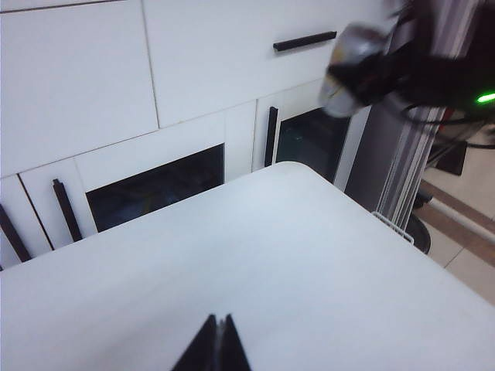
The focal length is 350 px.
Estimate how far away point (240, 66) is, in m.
0.59
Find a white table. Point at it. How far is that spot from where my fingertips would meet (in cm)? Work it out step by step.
Where the fingertips would meet: at (219, 327), depth ~ 9.5 cm
White table: at (271, 256), depth ~ 52.5 cm
Ahead = object depth - fingertip depth = 52.5 - 9.5 = 43.0 cm
Right of the fingertips ~ 3.5 cm
Down from the fingertips ~ 6.7 cm
Total distance = sqrt(ahead**2 + right**2 + down**2) = sqrt(43.0**2 + 3.5**2 + 6.7**2) = 43.7 cm
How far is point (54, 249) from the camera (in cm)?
55.7
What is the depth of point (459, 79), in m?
0.35
